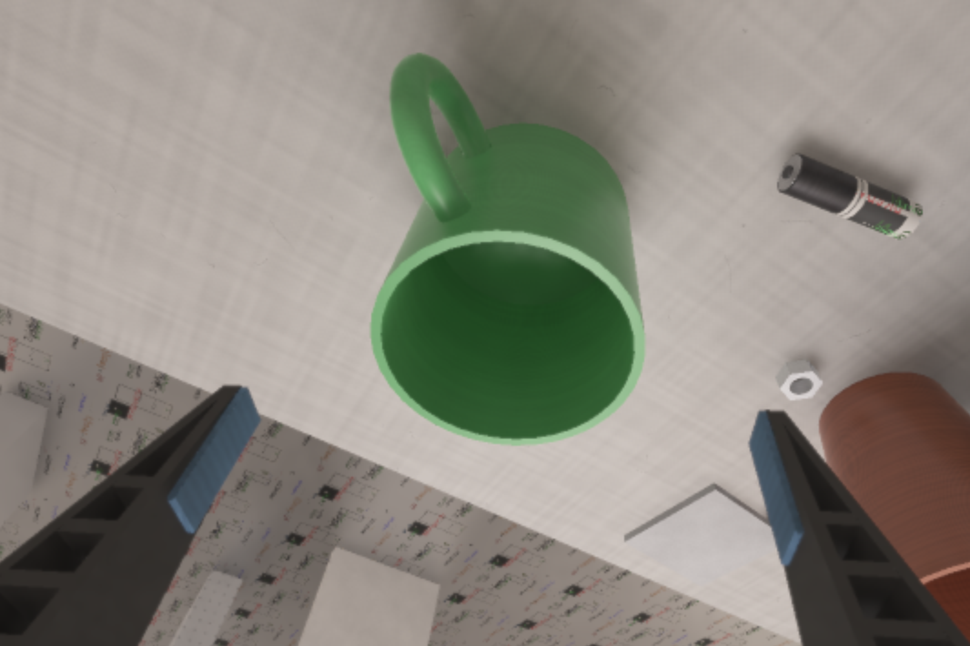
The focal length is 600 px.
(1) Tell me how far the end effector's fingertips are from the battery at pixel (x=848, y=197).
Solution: roughly 15.5 cm
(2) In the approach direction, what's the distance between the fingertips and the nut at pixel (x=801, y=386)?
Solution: roughly 12.2 cm
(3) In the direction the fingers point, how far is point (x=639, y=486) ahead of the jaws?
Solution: roughly 12.5 cm
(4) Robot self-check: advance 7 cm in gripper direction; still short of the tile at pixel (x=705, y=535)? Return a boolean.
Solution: true
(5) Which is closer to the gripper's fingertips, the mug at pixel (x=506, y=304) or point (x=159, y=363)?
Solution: the mug at pixel (x=506, y=304)
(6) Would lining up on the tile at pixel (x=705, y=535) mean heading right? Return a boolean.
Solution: true
